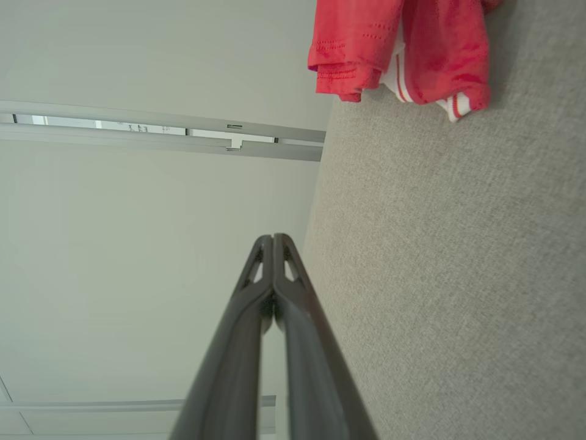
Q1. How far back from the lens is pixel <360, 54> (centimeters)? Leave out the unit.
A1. 15.4

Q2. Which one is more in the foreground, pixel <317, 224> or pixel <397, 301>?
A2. pixel <397, 301>

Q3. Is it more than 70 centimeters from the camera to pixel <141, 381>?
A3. yes

